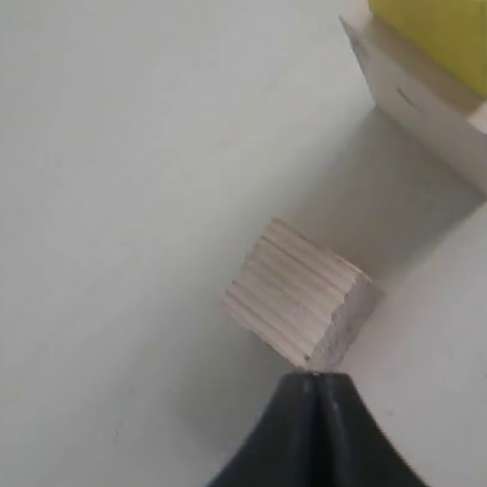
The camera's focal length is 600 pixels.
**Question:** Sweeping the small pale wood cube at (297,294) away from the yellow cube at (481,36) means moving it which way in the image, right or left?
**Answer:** left

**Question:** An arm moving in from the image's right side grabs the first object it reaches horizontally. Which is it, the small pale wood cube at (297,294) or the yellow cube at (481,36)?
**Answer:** the yellow cube

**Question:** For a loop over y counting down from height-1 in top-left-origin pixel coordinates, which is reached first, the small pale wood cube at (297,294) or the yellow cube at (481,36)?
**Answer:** the small pale wood cube

